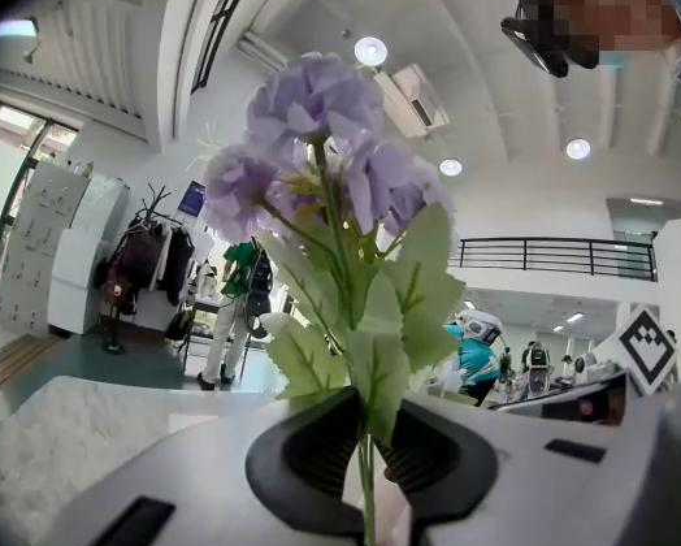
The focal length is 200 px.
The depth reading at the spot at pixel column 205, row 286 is 8.0ft.
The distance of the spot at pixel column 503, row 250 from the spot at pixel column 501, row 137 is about 10.4ft.
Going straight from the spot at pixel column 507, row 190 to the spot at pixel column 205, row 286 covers 23.8ft.
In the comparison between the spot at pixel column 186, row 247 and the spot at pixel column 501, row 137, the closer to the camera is the spot at pixel column 186, row 247.
